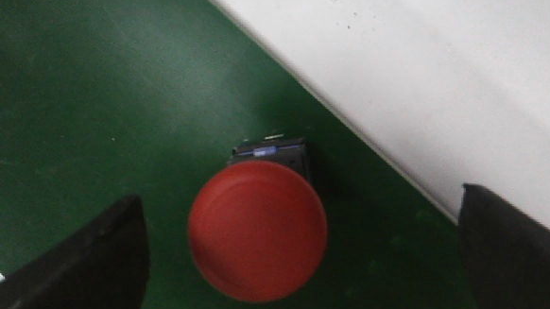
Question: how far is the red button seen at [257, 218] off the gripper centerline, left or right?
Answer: Left 1.4 centimetres.

